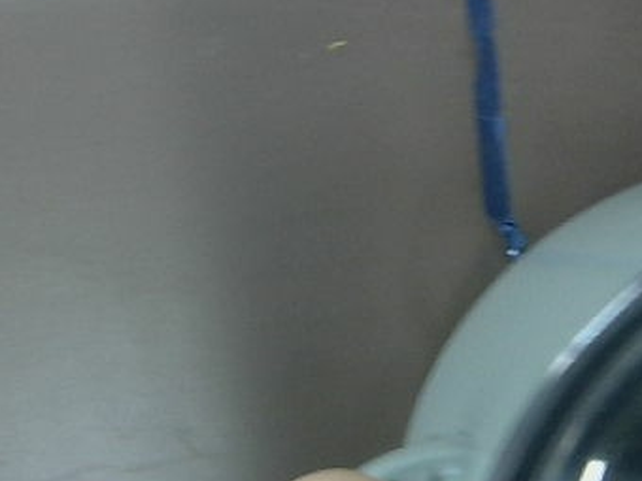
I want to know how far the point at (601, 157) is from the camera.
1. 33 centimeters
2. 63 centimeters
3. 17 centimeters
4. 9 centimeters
1
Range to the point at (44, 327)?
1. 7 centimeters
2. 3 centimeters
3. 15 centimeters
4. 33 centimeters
4
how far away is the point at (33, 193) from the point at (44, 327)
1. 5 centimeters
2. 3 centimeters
1
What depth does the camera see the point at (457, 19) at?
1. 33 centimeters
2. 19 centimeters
1
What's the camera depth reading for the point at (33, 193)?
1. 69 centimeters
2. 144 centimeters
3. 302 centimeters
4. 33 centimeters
4
